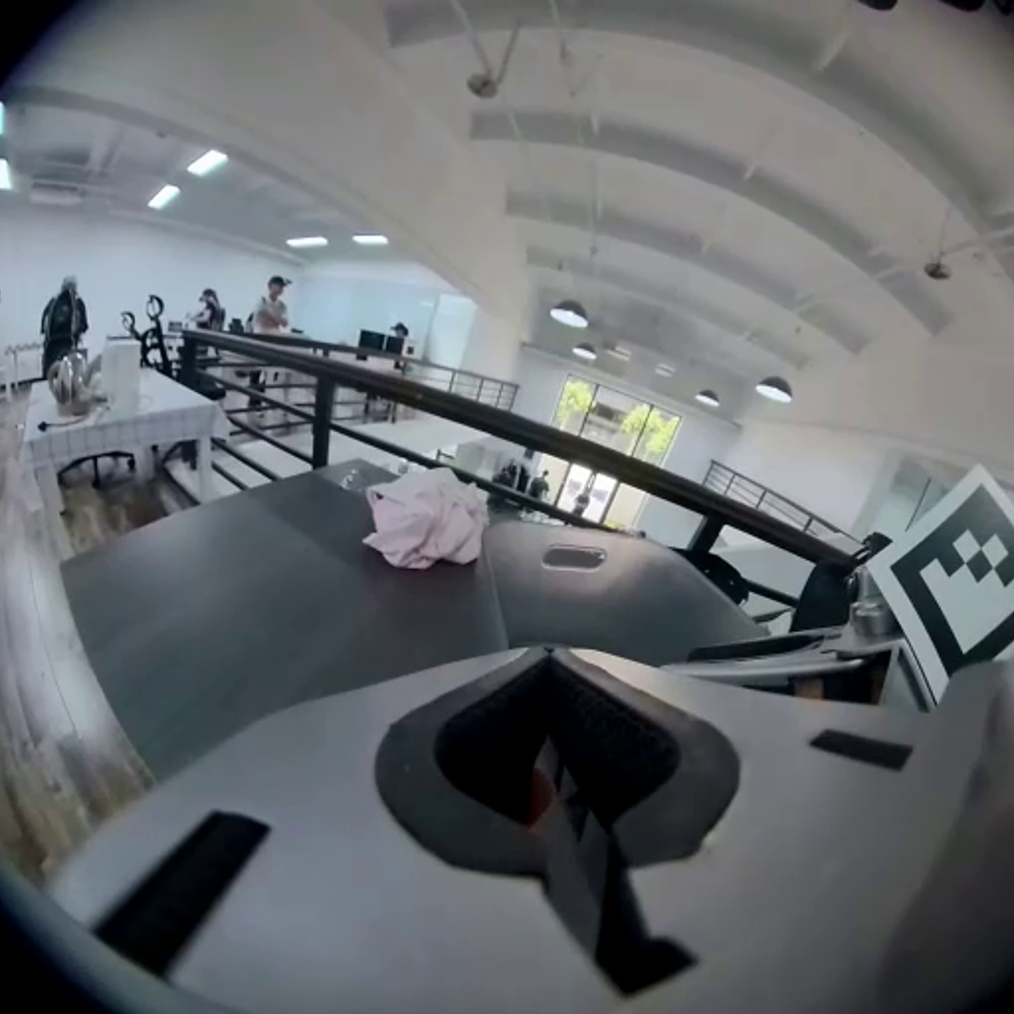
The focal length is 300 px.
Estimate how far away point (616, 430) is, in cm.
707.0
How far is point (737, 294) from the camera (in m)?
3.49
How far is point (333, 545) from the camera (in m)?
0.49
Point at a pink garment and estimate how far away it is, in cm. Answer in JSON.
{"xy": [428, 517], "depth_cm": 54.3}
